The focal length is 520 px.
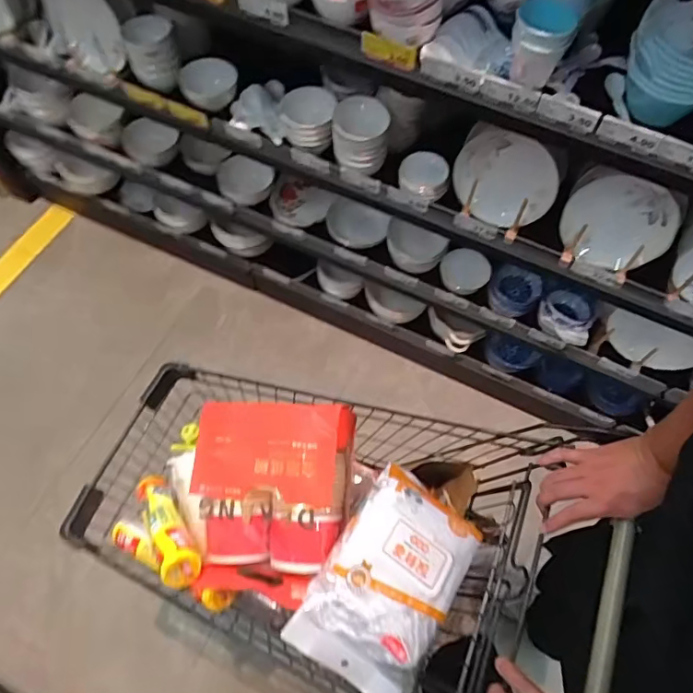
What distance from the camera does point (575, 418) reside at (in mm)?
1526

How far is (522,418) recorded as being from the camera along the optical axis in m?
1.590

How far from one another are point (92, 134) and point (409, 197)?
0.982 metres

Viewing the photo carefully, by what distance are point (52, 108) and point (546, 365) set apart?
160.9 cm

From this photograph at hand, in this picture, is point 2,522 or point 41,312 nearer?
point 2,522

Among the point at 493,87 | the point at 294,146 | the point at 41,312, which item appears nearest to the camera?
the point at 493,87

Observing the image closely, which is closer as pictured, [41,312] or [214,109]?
[214,109]

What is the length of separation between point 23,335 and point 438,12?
1529 mm

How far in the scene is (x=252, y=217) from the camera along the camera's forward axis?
58.78 inches

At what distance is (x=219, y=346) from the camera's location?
5.509 ft

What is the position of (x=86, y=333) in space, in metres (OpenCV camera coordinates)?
(-0.809, -0.039, 1.687)

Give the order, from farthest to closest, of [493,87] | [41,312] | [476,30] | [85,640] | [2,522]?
[41,312], [2,522], [85,640], [476,30], [493,87]

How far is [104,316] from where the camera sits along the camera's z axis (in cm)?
170.8

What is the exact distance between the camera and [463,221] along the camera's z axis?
1100 mm

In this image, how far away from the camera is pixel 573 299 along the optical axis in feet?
4.139

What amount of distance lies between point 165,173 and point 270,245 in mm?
342

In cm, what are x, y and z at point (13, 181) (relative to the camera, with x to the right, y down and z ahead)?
(-115.1, -57.1, 191.3)

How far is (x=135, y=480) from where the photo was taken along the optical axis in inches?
35.87

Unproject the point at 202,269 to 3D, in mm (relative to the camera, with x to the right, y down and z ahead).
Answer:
(-502, -268, 1880)

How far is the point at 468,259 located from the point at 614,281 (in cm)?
37.6

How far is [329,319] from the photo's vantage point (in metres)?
1.700

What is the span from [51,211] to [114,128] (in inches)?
25.80

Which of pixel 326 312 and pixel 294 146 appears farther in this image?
pixel 326 312
